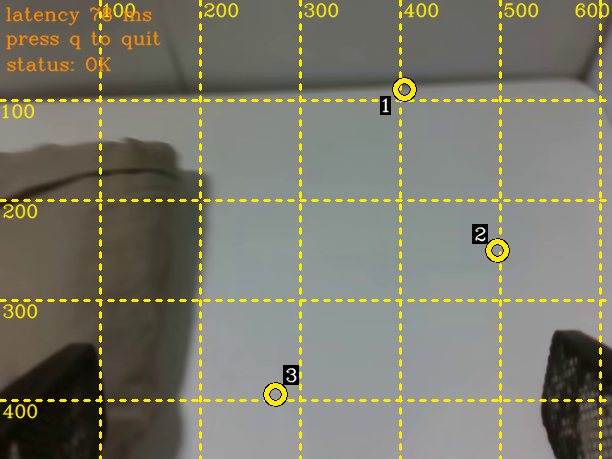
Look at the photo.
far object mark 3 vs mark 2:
Mark 2.
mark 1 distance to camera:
59.0 cm.
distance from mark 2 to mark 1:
21.0 cm.
